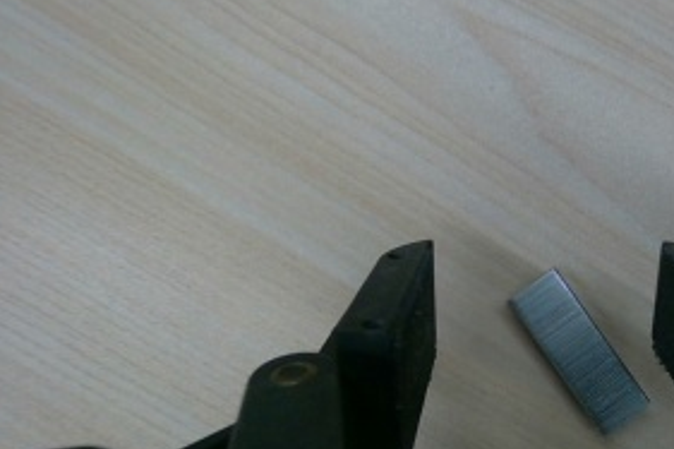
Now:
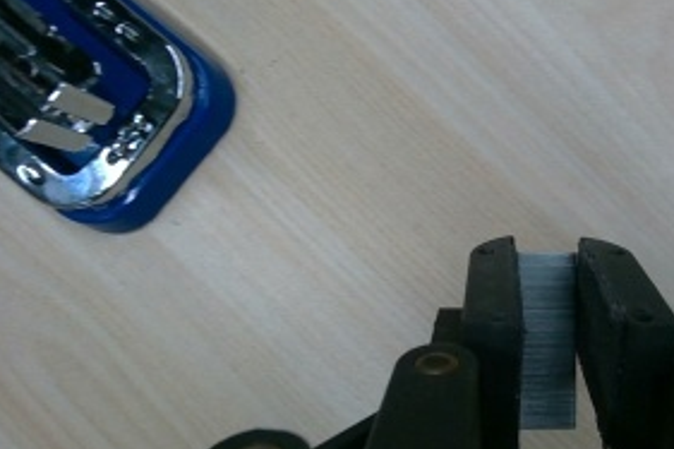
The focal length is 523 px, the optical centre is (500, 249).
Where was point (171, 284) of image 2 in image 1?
out of view
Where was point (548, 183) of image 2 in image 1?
[63, 80]
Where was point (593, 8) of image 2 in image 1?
out of view
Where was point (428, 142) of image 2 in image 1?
out of view
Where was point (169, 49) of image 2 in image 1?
out of view
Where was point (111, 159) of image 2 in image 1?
out of view
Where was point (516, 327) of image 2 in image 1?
on the gripper
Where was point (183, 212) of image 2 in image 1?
out of view
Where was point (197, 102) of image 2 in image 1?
out of view
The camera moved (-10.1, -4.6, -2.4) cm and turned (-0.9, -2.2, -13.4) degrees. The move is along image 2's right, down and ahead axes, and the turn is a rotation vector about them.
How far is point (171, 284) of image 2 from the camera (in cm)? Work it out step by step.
In image 1: out of view, so can't triangulate
Estimated depth ≈ 15.0 cm
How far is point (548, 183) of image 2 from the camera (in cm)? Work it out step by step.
In image 1: (63, 80)
Lens distortion: small
Without the rotation = (63, 80) rotated by (0.9, 2.2, 13.4) degrees = (143, -16)
Disparity in x = 143 - 548 = -405 px
Pixels from centre = 143 - 500 = -357 px
Depth = (focal length * move right - pixels from centre * move ahead) / disparity = (523 * (-10.1) - (-357) * (-2.4)) / (-405) = (-5282.3 - 856.8) / (-405) = -6139.1 / (-405) = 15.2 cm
